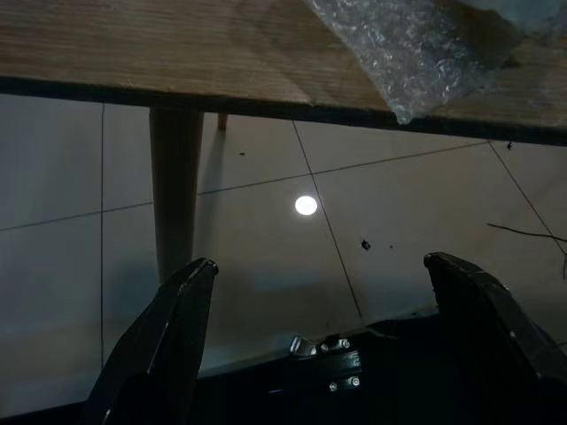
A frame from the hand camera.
<question>How much depth separates the spot at pixel [50, 20] from the spot at pixel [293, 320] in cm?</question>
<answer>68.3</answer>
<question>What's the camera depth reading for the spot at pixel [359, 28] in cm?</question>
<answer>13.9</answer>
<question>Measure how far the spot at pixel [207, 299] and the spot at pixel [229, 71] are from each other. Measure in cm.</question>
<answer>9.2</answer>
